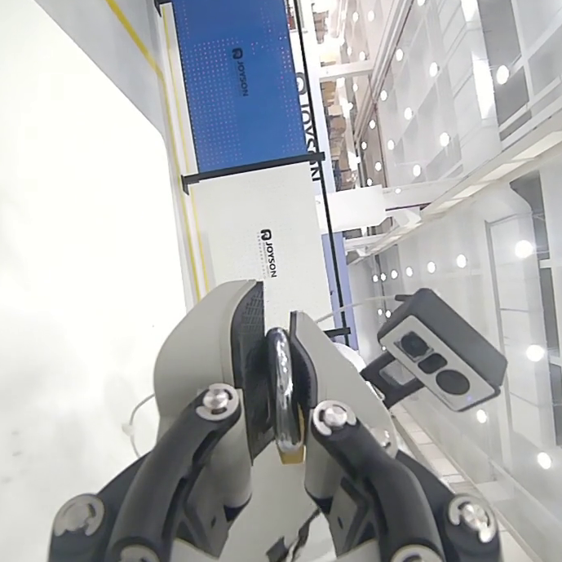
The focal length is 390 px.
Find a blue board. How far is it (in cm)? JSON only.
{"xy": [235, 42], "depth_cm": 280.0}
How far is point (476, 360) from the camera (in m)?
0.208
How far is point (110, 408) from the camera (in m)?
0.399
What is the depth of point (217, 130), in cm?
292.1
